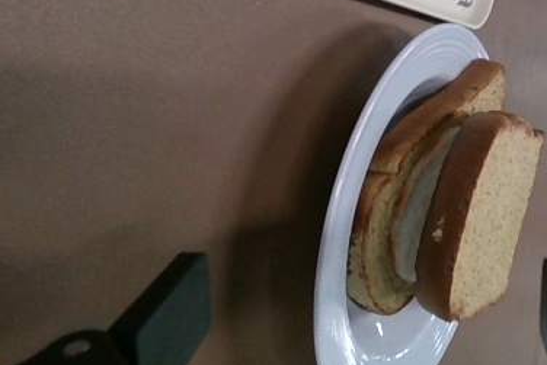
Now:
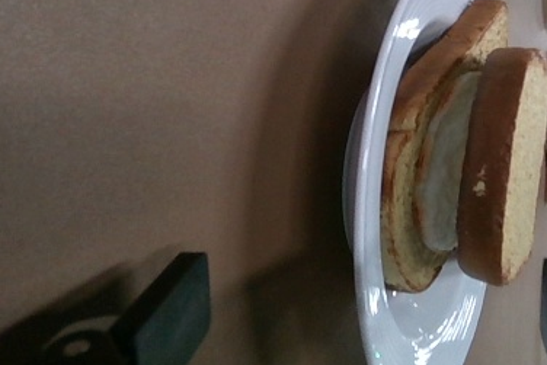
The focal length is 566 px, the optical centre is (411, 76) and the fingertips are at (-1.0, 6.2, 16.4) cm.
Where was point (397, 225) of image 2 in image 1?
[370, 254]
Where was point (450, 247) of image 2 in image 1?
[420, 280]
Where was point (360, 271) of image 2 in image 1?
[320, 291]
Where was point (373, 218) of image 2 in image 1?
[340, 248]
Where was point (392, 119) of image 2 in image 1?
[373, 163]
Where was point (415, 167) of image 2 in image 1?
[393, 206]
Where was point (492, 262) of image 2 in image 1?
[442, 300]
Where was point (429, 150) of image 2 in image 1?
[409, 192]
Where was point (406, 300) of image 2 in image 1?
[372, 320]
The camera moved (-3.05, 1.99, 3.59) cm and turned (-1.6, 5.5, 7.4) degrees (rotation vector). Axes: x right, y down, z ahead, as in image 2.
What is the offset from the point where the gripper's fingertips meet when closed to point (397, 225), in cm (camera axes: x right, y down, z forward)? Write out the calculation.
Same point in image 1: (370, 254)
Lens distortion: small
With the camera's turn undone = (370, 254) rotated by (1.6, -5.5, -7.4) degrees = (338, 246)
Disparity in x = 338 − 397 = -59 px
Pixels from centre = 338 − 411 = -73 px
Depth = (focal length × move right − pixels from centre × move ahead) / disparity = (566 × (-3.05) − (-73) × 3.59) / (-59) = (-1726.3 − (-262.07)) / (-59) = -1464.23 / (-59) = 24.8 cm
Right of the camera = (x − centre x) × depth / focal length = (397 − 411) × 24.8 / 566 = -0.6 cm
Down from the camera = (y − centre y) × depth / focal length = (225 − 76) × 24.8 / 566 = 6.5 cm
From the fingertips = (right, down, depth) − fingertips = (-0.6, 6.5, 24.8) − (-1.0, 6.2, 16.4) = (0.4, 0.3, 8.4) cm
Between the fingers? no
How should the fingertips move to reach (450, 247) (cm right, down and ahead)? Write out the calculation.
Same point in image 1: (420, 280)
Lens distortion: small
With the camera's turn undone = (420, 280) rotated by (1.6, -5.5, -7.4) degrees = (391, 263)
Disparity in x = 391 − 450 = -59 px
Pixels from centre = 391 − 411 = -20 px
Depth = (focal length × move right − pixels from centre × move ahead) / disparity = (566 × (-3.05) − (-20) × 3.59) / (-59) = (-1726.3 − (-71.8)) / (-59) = -1654.5 / (-59) = 28.0 cm
Right of the camera = (x − centre x) × depth / focal length = (450 − 411) × 28.0 / 566 = 1.9 cm
Down from the camera = (y − centre y) × depth / focal length = (247 − 76) × 28.0 / 566 = 8.5 cm
From the fingertips = (right, down, depth) − fingertips = (1.9, 8.5, 28.0) − (-1.0, 6.2, 16.4) = (2.9, 2.3, 11.6) cm
Between the fingers? no
